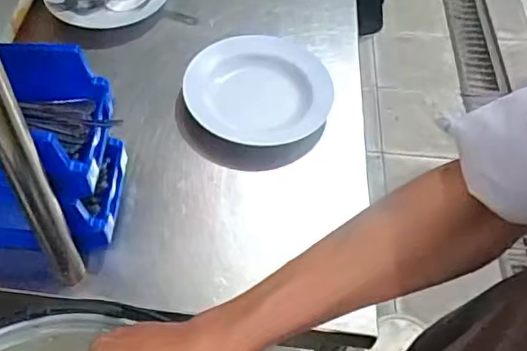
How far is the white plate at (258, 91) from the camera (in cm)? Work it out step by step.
Edges: (181, 91), (334, 91)
Actual size ≈ 23.4 cm
Size in the image = 334 - 181 = 153 px
Focal length ≈ 560 px
Depth = focal length · actual size / size in the image = 560 · 23.4 / 153 = 85.6 cm
